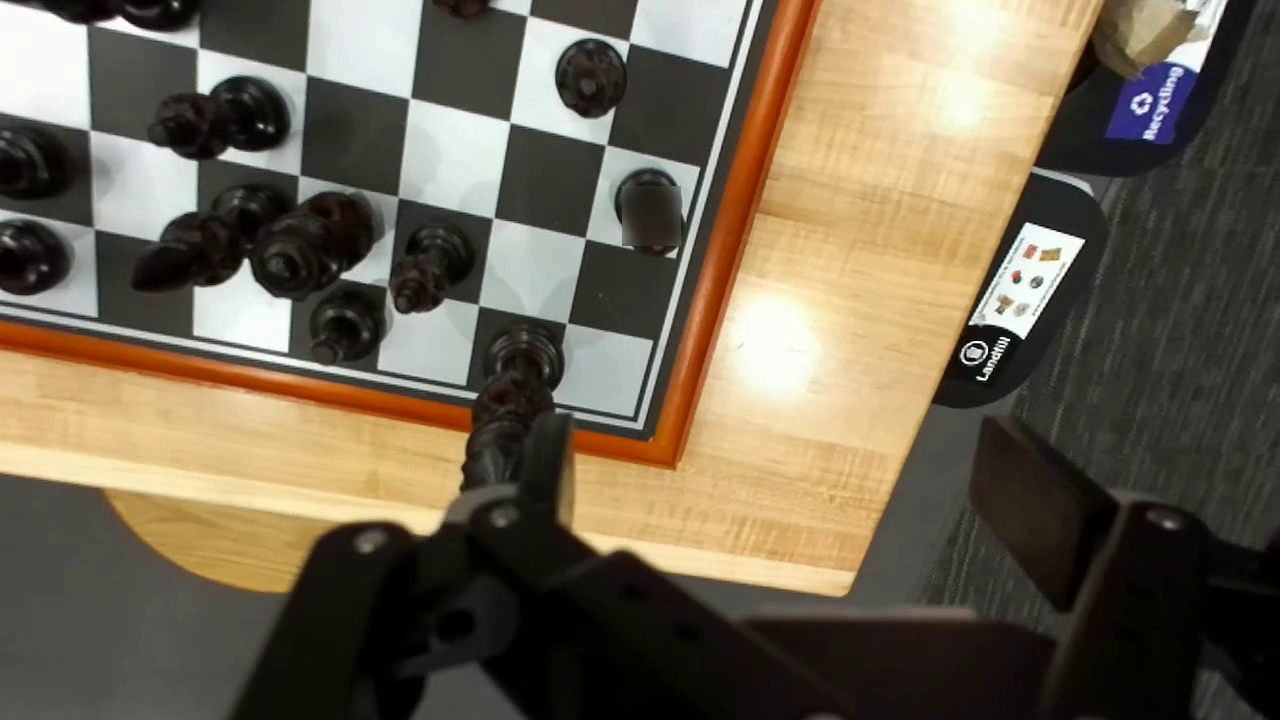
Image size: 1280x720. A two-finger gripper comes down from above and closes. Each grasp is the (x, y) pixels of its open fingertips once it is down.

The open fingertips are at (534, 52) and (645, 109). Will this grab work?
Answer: Yes

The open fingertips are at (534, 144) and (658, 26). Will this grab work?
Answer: Yes

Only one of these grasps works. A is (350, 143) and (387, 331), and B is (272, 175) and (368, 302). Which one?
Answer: B

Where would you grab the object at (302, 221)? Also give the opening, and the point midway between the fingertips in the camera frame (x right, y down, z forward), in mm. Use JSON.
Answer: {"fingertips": [[271, 185], [362, 298]], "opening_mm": 50, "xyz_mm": [-118, -43, 270]}

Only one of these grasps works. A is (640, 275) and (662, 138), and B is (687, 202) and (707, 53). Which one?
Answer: A

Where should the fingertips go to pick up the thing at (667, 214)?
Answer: [[595, 207], [704, 207]]

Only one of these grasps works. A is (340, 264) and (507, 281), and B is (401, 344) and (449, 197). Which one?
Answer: B

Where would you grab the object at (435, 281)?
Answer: [[422, 317], [430, 233]]

